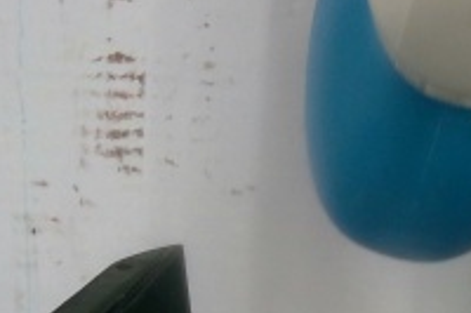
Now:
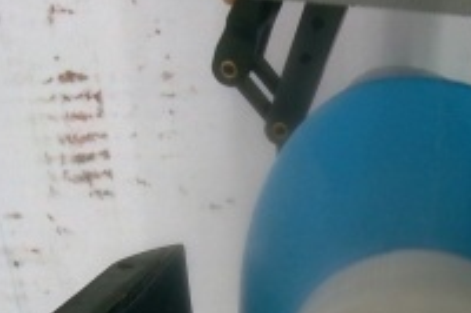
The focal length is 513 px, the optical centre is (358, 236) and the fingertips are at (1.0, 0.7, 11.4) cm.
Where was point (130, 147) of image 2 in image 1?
[164, 128]
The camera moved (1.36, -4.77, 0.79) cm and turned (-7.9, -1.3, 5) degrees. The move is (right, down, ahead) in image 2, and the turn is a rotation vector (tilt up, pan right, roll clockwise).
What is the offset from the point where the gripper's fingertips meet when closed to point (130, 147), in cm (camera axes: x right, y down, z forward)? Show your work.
In image 1: (164, 128)
Lens distortion: small
Corrected for the turn = (164, 128) rotated by (7.9, 1.3, -5) degrees = (158, 70)
Shift in y = 70 - 147 = -77 px
Pixels from centre = 70 - 236 = -166 px
Depth = (focal length * move down - pixels from centre * move ahead) / shift = (513 * (-4.77) - (-166) * 0.79) / (-77) = (-2447.01 - (-131.14)) / (-77) = -2315.87 / (-77) = 30.1 cm
Right of the camera = (x - centre x) * depth / focal length = (130 - 358) * 30.1 / 513 = -13.4 cm
Down from the camera = (y - centre y) * depth / focal length = (147 - 236) * 30.1 / 513 = -5.2 cm
Offset = (right, down, depth) - fingertips = (-13.4, -5.2, 30.1) - (1.0, 0.7, 11.4) = (-14.4, -5.9, 18.7) cm
Between the fingers? no
